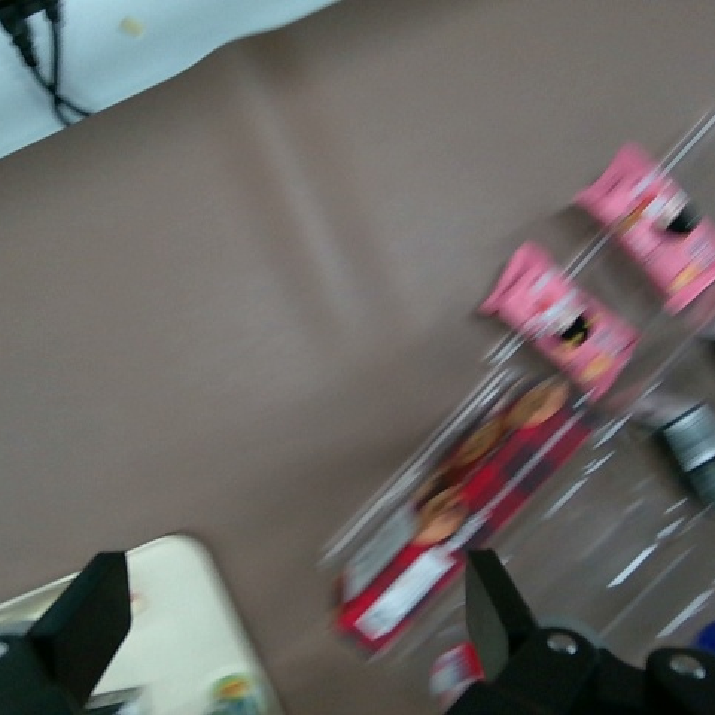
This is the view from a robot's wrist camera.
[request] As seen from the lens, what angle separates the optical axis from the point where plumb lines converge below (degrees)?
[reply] 3
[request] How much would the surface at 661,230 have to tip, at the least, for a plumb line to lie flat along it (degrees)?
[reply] 88
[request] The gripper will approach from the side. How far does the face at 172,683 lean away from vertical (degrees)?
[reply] 90
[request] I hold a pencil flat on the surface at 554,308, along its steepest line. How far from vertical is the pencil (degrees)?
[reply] 87
